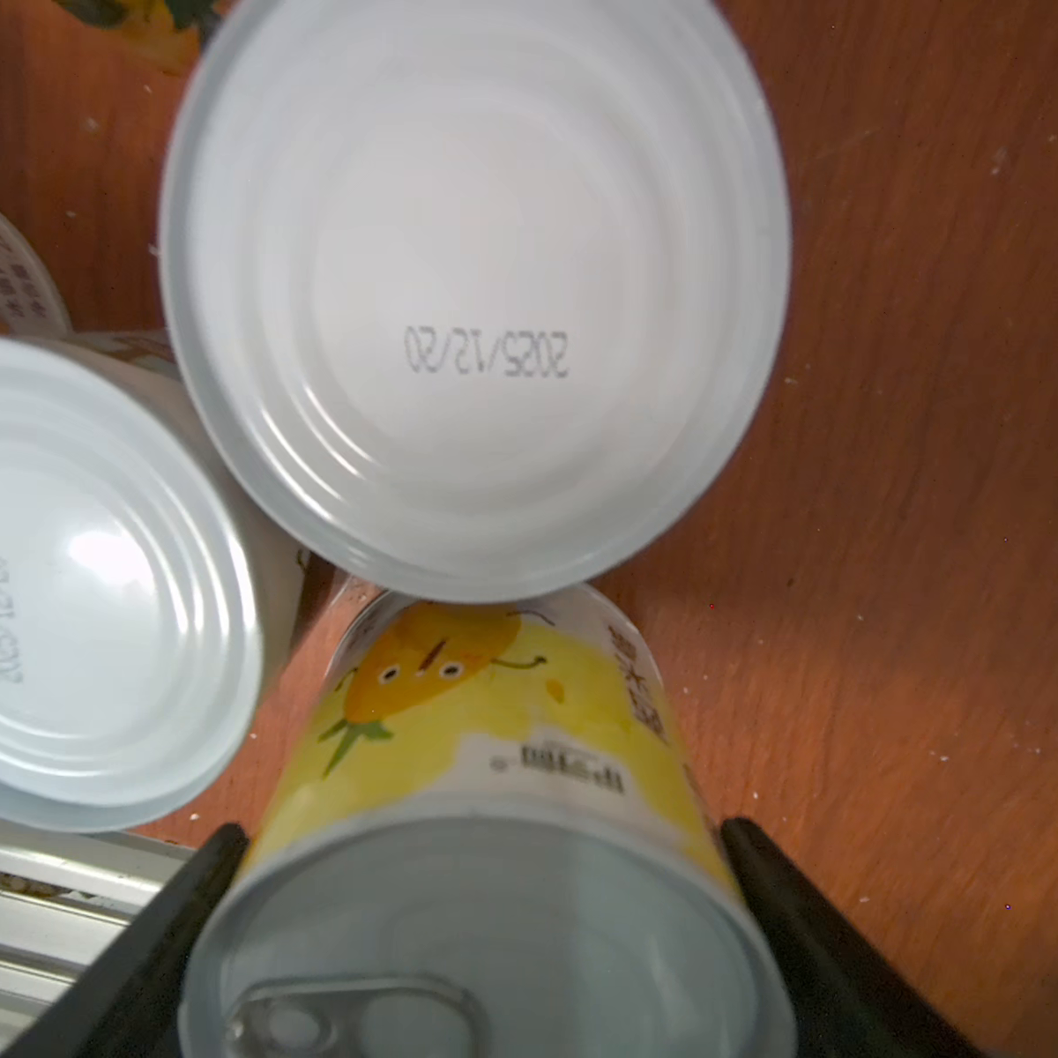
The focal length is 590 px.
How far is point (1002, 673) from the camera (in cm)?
14.6
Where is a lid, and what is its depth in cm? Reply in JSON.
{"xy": [478, 240], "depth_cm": 7.1}
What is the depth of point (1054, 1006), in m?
0.173
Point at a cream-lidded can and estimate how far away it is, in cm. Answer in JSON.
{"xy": [478, 777], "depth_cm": 6.6}
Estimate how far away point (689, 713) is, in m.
0.156
